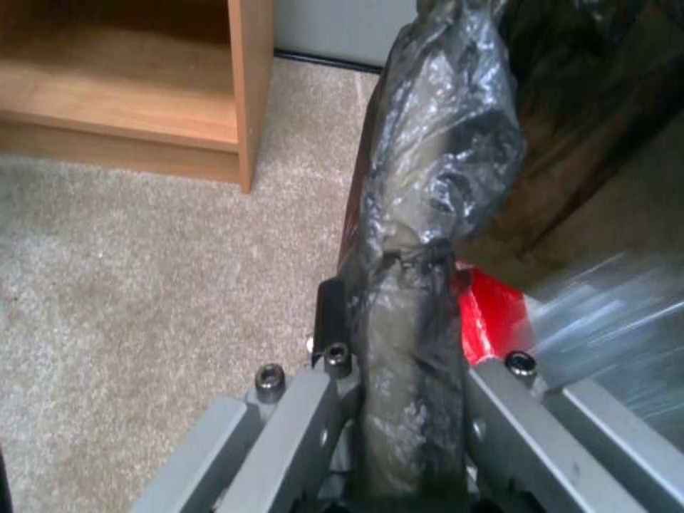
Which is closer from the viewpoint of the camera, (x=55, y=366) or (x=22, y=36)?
(x=55, y=366)

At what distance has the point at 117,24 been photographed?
0.574 metres

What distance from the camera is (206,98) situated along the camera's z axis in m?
0.516

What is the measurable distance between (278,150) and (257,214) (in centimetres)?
11.1

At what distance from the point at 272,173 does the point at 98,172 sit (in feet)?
0.823

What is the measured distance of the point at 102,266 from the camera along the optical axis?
440mm

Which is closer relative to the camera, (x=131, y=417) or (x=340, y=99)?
(x=131, y=417)

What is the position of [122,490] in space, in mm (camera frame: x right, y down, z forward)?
(-212, 166, 333)

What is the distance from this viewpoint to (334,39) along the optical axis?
69.8 centimetres

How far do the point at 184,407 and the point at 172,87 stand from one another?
352 millimetres

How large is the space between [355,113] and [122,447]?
52.4cm

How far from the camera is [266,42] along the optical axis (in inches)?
23.07

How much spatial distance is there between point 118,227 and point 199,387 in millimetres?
215

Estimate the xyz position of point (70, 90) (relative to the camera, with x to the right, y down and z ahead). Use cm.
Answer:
(-37.9, -17.6, 48.2)

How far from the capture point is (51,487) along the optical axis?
326mm

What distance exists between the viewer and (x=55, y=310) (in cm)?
40.3

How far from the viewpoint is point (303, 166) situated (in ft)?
1.876

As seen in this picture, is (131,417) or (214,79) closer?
(131,417)

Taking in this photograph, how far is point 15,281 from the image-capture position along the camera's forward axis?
1.343ft

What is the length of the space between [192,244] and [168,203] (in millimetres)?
69

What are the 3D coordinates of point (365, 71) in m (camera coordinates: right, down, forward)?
(0.047, -0.294, 0.732)
